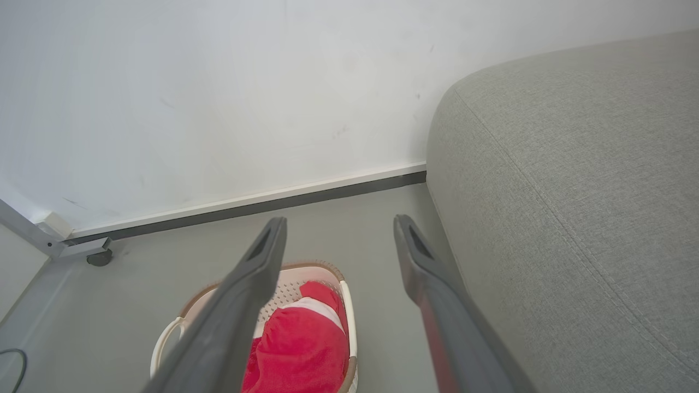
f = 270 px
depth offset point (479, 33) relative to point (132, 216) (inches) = -12
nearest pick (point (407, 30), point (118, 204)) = point (407, 30)
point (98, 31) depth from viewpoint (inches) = 19
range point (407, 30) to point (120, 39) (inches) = 23
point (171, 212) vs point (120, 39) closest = point (120, 39)
